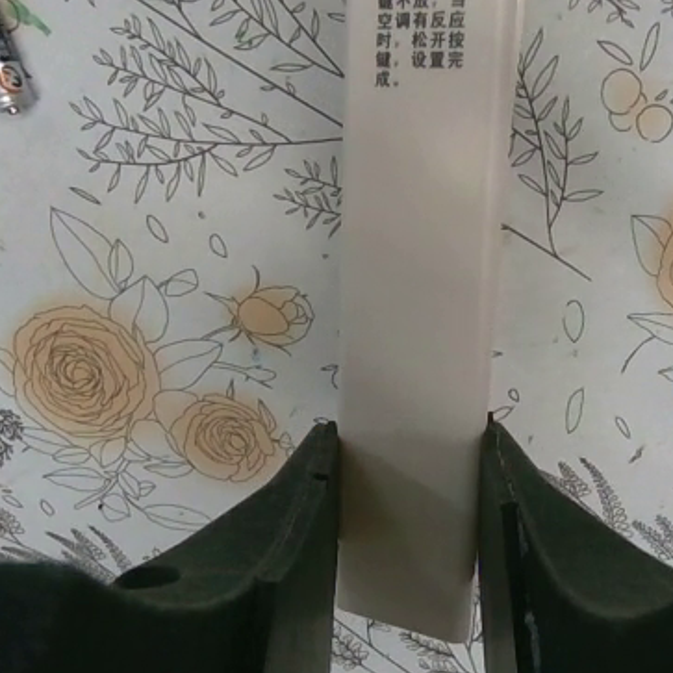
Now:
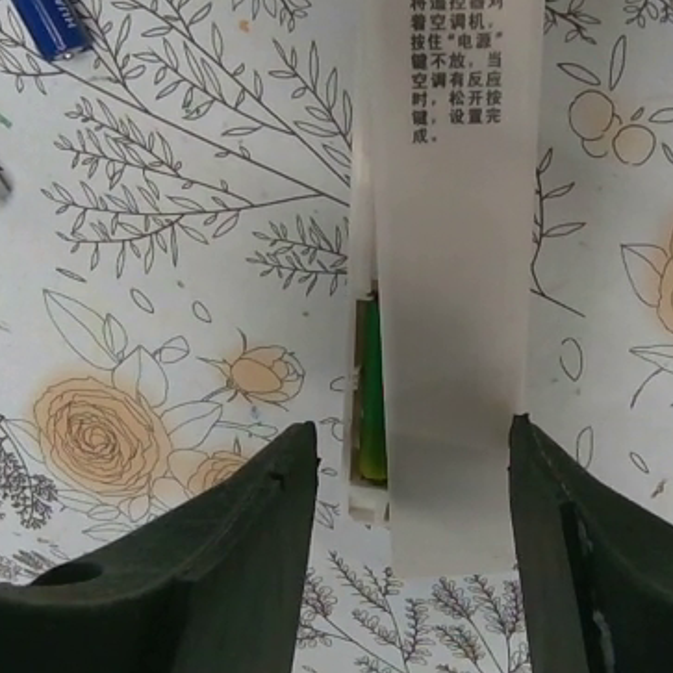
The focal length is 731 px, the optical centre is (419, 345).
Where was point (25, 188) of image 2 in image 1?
[52, 99]
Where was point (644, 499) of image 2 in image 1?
[620, 466]
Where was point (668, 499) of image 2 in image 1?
[644, 465]
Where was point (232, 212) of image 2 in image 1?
[268, 146]
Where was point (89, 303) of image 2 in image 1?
[100, 226]
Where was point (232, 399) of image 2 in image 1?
[234, 339]
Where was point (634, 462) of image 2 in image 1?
[618, 426]
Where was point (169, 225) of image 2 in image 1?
[200, 153]
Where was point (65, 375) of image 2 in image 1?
[58, 302]
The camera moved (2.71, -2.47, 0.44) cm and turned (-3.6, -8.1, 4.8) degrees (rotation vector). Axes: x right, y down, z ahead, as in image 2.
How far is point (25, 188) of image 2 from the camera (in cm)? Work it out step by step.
Match in image 1: (52, 99)
Lens distortion: small
Corrected for the turn = (52, 99) rotated by (3.6, 8.1, -4.8) degrees = (147, 90)
Shift in x = 147 - 25 = 122 px
Pixels from centre = 147 - 419 = -272 px
Depth = (focal length × move right - pixels from centre × move ahead) / shift = (731 × 2.71 - (-272) × 0.44) / 122 = (1981.01 - (-119.68)) / 122 = 2100.69 / 122 = 17.2 cm
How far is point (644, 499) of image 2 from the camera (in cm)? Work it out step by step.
Match in image 1: (620, 466)
Lens distortion: small
Corrected for the turn = (620, 466) rotated by (3.6, 8.1, -4.8) degrees = (742, 402)
Shift in x = 742 - 644 = 98 px
Pixels from centre = 742 - 419 = 323 px
Depth = (focal length × move right - pixels from centre × move ahead) / shift = (731 × 2.71 - 323 × 0.44) / 98 = (1981.01 - 142.12) / 98 = 1838.89 / 98 = 18.8 cm
